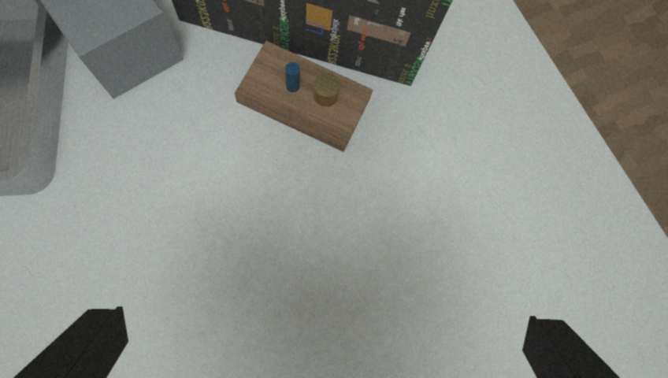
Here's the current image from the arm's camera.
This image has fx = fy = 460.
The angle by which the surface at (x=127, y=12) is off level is 0 degrees.
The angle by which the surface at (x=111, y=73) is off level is 90 degrees.
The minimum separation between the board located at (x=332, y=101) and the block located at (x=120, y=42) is 2.1 in.
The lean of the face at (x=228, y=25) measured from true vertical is 0 degrees.
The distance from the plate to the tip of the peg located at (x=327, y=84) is 0.6 in.
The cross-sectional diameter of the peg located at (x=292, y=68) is 0.4 in.
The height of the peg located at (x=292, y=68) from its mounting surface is 1.0 in.
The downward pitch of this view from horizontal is 74 degrees.
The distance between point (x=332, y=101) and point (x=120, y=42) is 5.9 in.
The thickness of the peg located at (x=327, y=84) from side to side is 0.8 in.
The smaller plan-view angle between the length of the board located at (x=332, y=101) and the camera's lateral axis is 25 degrees.
